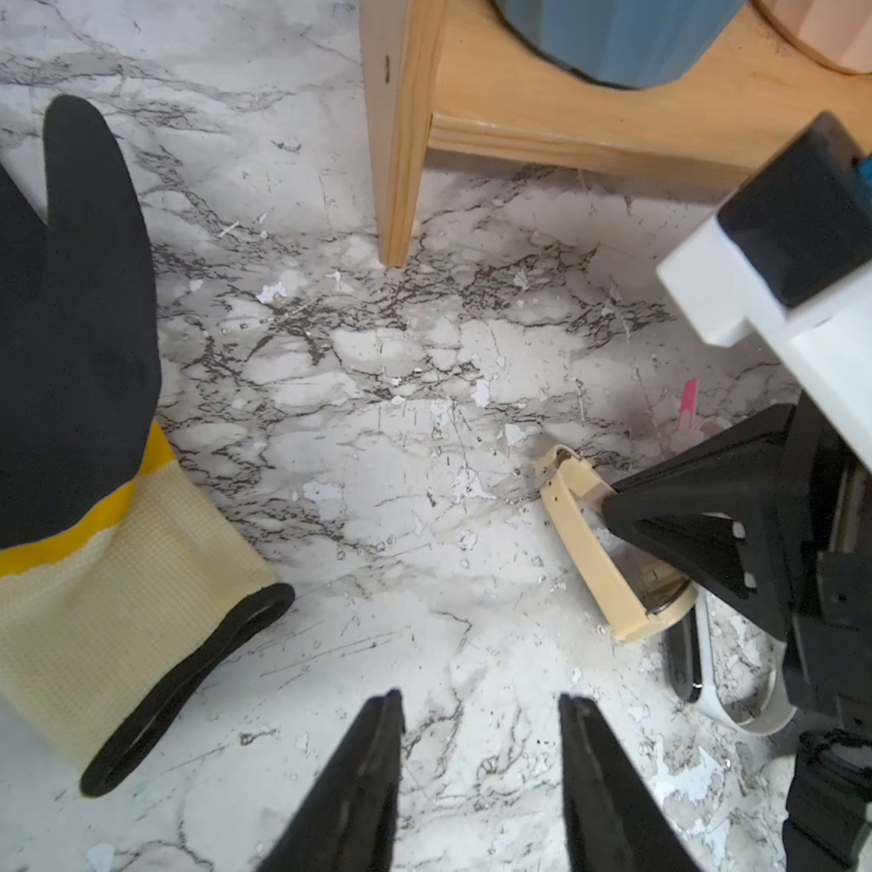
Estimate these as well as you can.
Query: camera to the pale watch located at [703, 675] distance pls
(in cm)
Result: 19.8 cm.
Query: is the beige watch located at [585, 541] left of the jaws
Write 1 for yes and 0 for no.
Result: 0
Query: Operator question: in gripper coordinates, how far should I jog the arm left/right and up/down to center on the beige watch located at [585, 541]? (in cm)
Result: Right 4.2 cm / down 3.3 cm.
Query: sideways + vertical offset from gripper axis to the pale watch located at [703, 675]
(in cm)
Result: Right 9.0 cm / down 8.0 cm.
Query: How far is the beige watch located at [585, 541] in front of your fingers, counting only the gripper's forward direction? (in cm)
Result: 9.4 cm.
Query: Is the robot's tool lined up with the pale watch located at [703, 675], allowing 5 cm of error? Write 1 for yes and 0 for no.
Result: 0
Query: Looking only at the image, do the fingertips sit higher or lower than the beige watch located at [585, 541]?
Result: Lower.
